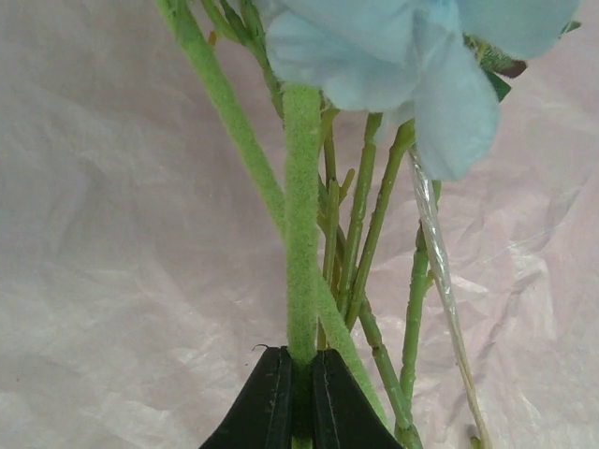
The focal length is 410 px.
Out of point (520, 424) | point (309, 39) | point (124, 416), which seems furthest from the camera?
point (520, 424)

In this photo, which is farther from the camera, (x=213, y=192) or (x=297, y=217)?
(x=213, y=192)

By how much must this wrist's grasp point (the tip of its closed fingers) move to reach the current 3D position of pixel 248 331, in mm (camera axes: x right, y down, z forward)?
(-22, 10, 73)

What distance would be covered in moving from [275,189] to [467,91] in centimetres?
9.7

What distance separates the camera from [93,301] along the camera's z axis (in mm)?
153

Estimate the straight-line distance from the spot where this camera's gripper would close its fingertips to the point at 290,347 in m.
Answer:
0.013

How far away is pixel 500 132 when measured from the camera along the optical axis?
0.206m

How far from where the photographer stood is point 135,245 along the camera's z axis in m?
0.159

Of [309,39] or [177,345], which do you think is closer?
[309,39]

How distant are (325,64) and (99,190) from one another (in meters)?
0.118

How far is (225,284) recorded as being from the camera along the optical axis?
167 mm

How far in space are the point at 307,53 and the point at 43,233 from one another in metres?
0.129

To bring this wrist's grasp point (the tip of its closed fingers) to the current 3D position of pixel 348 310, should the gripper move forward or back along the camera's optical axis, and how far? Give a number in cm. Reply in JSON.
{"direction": "forward", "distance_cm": 7.4}

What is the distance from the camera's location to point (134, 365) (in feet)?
0.509

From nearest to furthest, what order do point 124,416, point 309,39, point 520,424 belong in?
point 309,39, point 124,416, point 520,424

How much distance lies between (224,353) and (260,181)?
0.071m

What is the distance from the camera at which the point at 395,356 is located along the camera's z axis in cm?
18.3

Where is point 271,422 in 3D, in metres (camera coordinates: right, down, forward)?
(-0.004, 0.030, 0.061)

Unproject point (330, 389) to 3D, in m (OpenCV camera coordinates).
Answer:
(0.005, 0.029, 0.070)

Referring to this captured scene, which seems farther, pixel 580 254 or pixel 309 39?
pixel 580 254

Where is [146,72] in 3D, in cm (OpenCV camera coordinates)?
(-6.3, -6.2, 16.4)

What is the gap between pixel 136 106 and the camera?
16.2 cm

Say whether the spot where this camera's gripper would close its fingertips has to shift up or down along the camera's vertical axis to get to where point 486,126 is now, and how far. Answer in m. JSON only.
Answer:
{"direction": "up", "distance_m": 0.053}

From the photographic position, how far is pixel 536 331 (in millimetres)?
207

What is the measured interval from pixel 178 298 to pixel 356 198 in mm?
85

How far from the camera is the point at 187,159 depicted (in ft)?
0.547

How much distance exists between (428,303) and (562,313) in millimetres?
82
